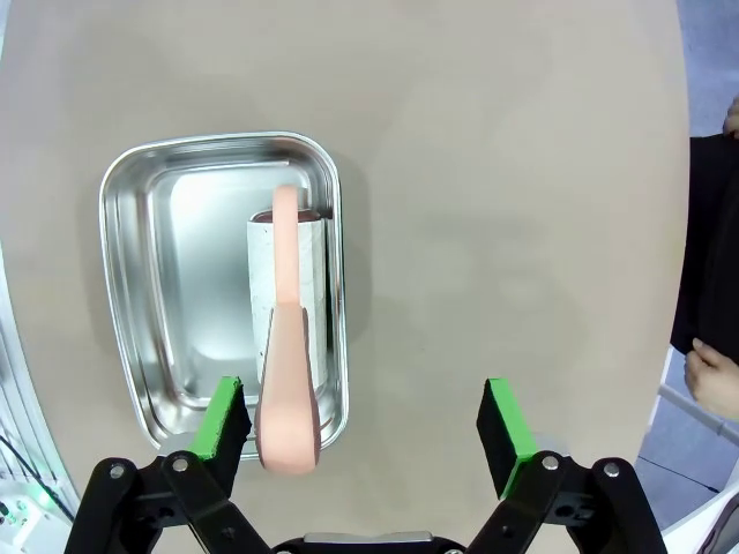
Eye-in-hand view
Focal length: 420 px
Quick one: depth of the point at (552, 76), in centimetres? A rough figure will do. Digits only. 27
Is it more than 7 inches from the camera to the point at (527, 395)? yes
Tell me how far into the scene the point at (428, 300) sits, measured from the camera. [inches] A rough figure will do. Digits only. 11
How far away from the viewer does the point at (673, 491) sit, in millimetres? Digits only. 1586
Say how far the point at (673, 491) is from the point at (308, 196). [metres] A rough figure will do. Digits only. 2.40
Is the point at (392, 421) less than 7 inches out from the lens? no
